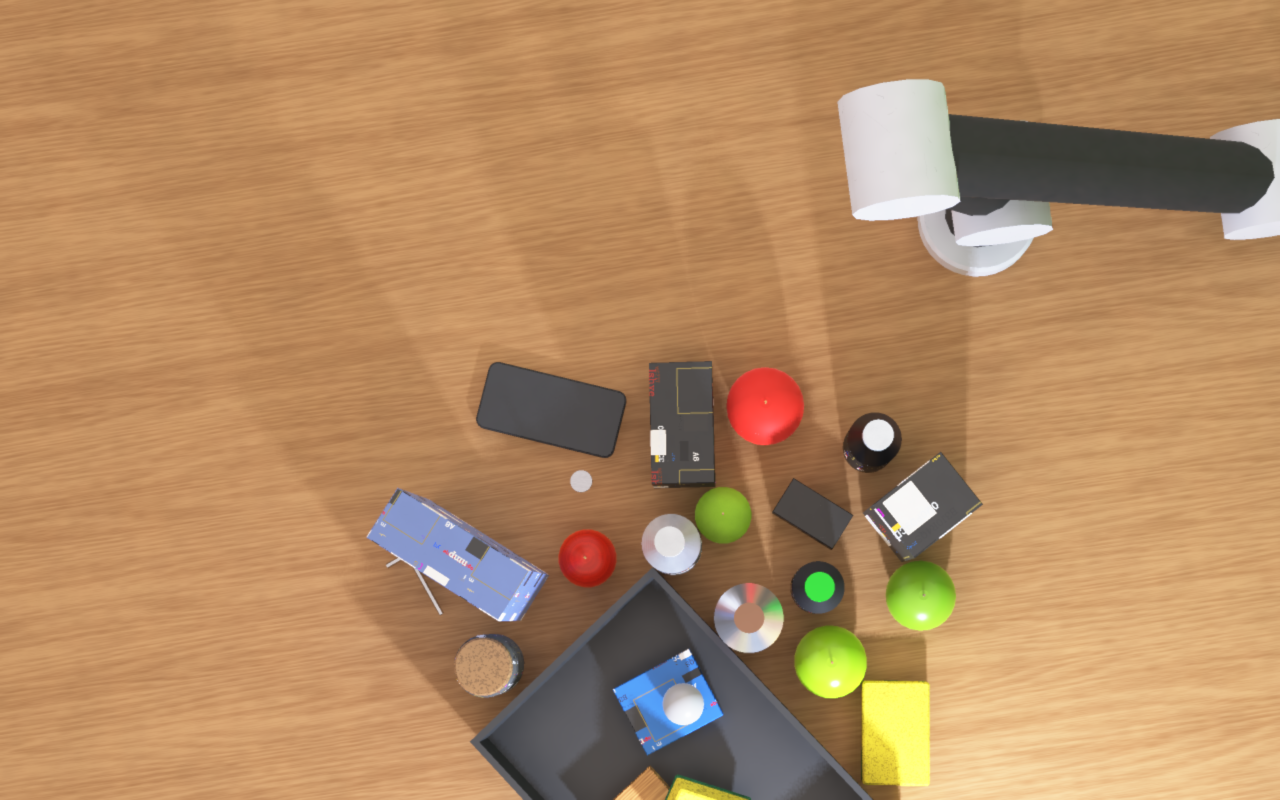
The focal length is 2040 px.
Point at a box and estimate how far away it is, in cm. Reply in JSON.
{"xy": [650, 696], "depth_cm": 214.0}
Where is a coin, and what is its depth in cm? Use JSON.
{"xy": [581, 481], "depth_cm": 219.9}
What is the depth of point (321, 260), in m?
2.240
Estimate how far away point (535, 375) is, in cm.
220.7
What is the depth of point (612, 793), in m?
2.162
